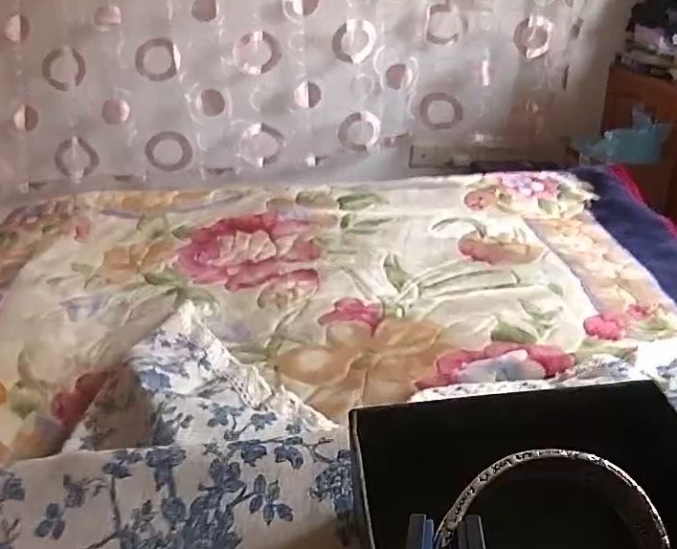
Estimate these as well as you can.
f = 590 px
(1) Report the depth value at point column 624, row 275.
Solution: 992 mm
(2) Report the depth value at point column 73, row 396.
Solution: 736 mm
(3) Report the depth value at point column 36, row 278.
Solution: 982 mm
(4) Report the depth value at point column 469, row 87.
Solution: 1988 mm
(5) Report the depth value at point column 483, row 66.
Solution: 1956 mm
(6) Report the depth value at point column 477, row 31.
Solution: 1896 mm
